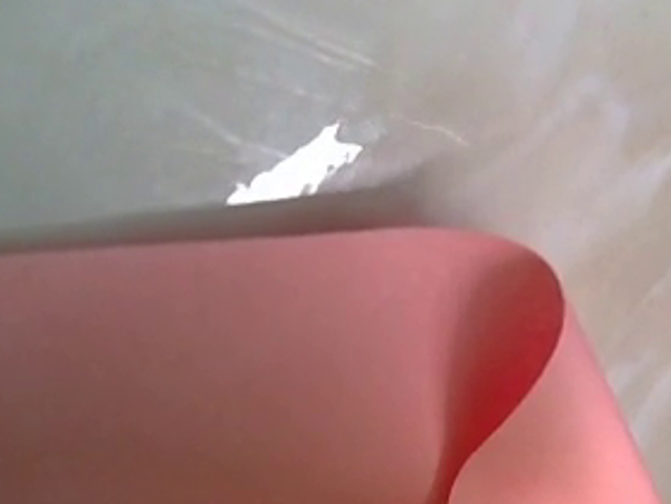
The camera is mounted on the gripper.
Operator: Can you estimate how far point (466,445) is from point (304,347), in cm?
Robot: 2.0cm
Operator: What's the depth of point (610,466) in this frame, in cm?
Robot: 8.6cm
Operator: How far off is point (364,469) from whoever took this picture, in cm?
Robot: 7.1cm
Operator: I'd like the distance from the camera to point (220,65). In cm, please.
Robot: 5.5cm
